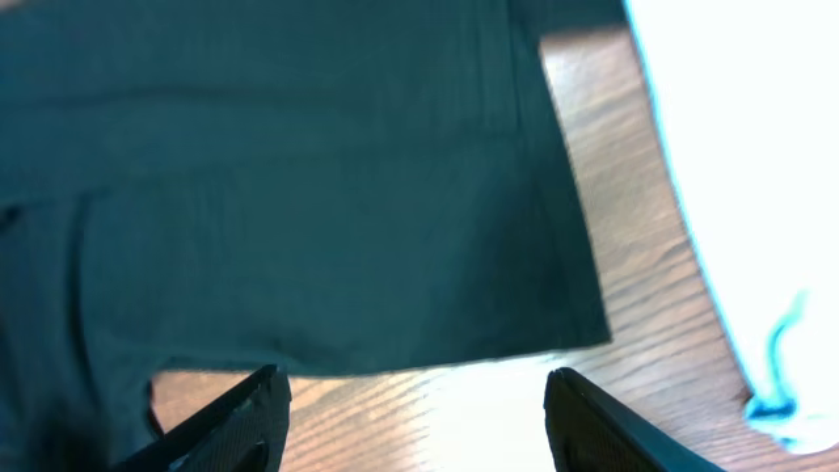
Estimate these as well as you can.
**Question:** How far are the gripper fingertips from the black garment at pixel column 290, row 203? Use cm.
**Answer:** 22.2 cm.

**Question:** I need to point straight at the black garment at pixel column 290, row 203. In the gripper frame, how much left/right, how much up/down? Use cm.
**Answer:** Left: 8.7 cm, down: 3.1 cm.

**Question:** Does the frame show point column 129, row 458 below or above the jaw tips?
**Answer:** Below.

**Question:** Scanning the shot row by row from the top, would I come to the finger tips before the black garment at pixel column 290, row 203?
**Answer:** No.

